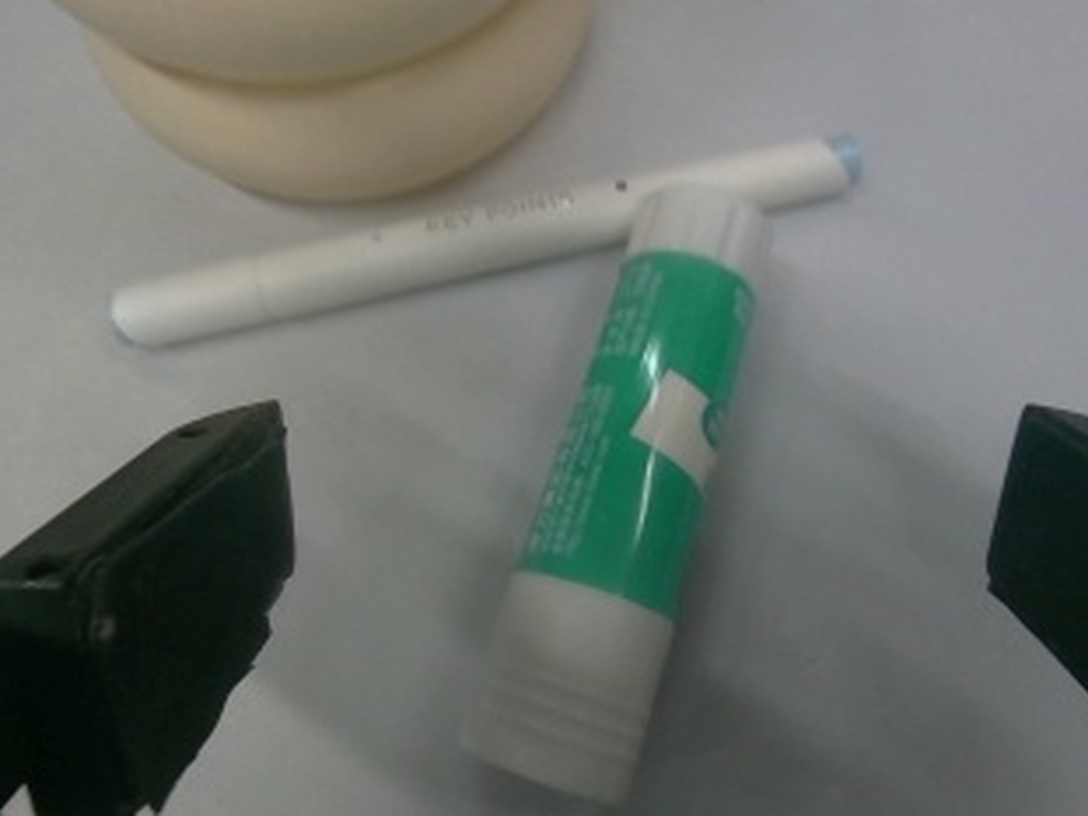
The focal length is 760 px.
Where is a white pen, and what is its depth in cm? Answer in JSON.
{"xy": [488, 239], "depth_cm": 14.3}
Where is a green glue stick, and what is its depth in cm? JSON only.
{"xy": [631, 502], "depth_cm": 11.1}
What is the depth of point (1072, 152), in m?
0.161
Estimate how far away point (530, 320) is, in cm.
14.7
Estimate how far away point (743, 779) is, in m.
0.120
